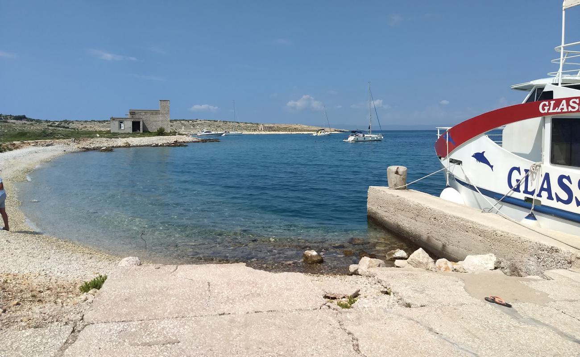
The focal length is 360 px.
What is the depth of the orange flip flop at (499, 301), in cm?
505.9
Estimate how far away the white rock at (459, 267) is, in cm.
719.1
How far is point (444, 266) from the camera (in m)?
7.422
